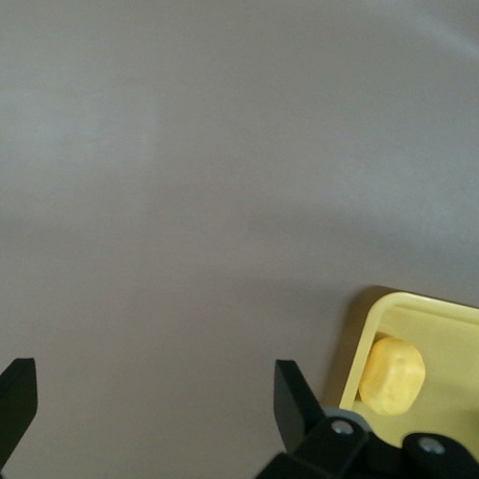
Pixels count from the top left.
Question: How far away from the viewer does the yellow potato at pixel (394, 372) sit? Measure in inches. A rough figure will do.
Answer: Approx. 18 in.

